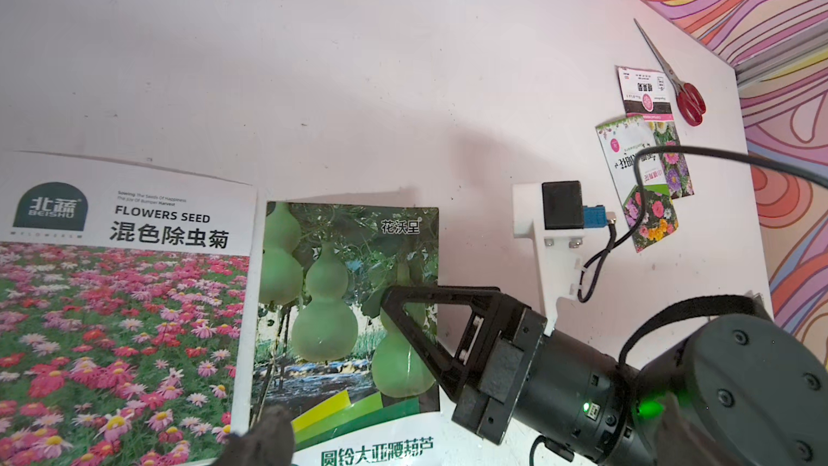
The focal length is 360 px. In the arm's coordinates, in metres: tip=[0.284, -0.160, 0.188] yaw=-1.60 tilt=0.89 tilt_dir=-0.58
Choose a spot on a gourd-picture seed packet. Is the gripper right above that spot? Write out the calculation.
Gourd-picture seed packet: pixel (339, 330)
Where the gripper would land: (322, 366)
Error right in the image ≈ 0.008 m
Error up in the image ≈ 0.020 m
Image right, in the arm's axes = (cos(yaw), sin(yaw)) = (cos(-1.60), sin(-1.60)) = (-0.029, -1.000)
Image up, in the arm's axes = (-sin(yaw), cos(yaw)) = (1.000, -0.029)
Move = error right × image right + error up × image up = 0.008 × (-0.029, -1.000) + 0.020 × (1.000, -0.029) = (0.020, -0.009) m
Target = tip + move = (0.284, -0.160) + (0.020, -0.009) = (0.304, -0.169) m
Distance to move = √(0.020² + (-0.009)²) = 0.022 m
Lined up (within 0.02 m)? 0.022 ≥ 0.02, so no
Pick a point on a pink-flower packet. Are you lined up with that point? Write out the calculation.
Pink-flower packet: pixel (96, 341)
Where the gripper would land: (322, 366)
Error right in the image ≈ -0.110 m
Error up in the image ≈ 0.017 m
Image right, in the arm's axes = (cos(yaw), sin(yaw)) = (cos(-1.60), sin(-1.60)) = (-0.029, -1.000)
Image up, in the arm's axes = (-sin(yaw), cos(yaw)) = (1.000, -0.029)
Move = error right × image right + error up × image up = -0.110 × (-0.029, -1.000) + 0.017 × (1.000, -0.029) = (0.020, 0.110) m
Target = tip + move = (0.284, -0.160) + (0.020, 0.110) = (0.304, -0.050) m
Distance to move = √(0.020² + 0.110²) = 0.112 m
Lined up (within 0.02 m)? 0.112 ≥ 0.02, so no
